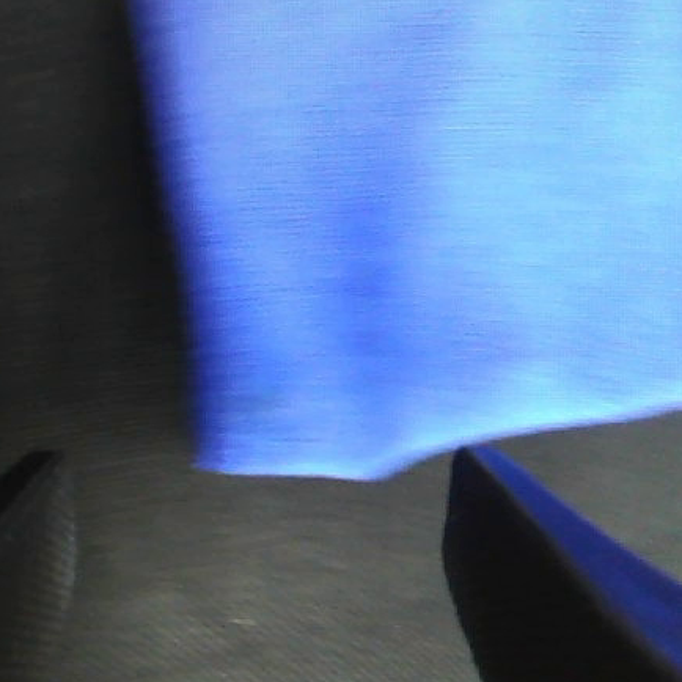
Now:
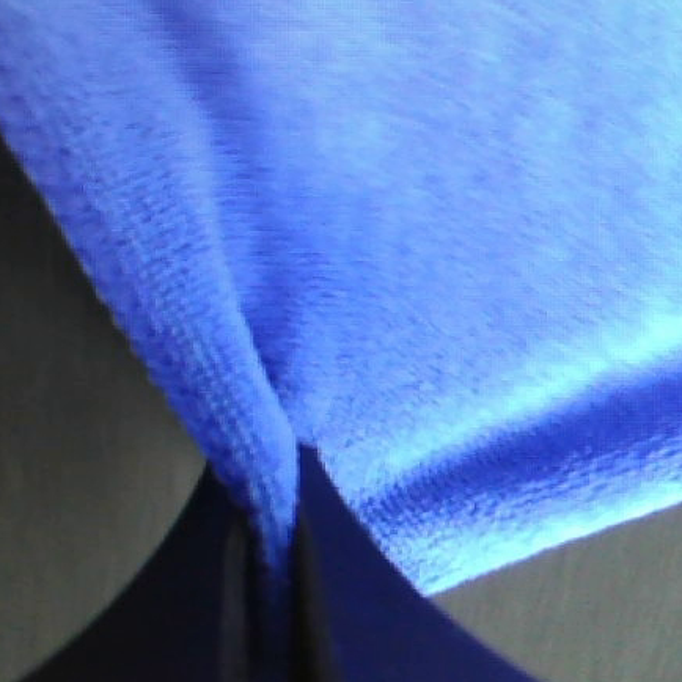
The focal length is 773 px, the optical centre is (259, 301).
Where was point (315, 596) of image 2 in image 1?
on the gripper
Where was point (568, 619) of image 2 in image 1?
out of view
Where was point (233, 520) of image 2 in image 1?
on the gripper
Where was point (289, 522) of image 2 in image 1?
on the gripper
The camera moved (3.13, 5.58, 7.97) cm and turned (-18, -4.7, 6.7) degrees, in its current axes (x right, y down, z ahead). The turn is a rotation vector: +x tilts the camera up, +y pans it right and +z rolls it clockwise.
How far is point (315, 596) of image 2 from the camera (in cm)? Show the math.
In image 1: it moves with the camera, so can't triangulate
Estimated depth ≈ 7.7 cm
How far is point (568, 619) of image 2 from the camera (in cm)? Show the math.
In image 1: out of view, so can't triangulate
Estimated depth ≈ 20.7 cm
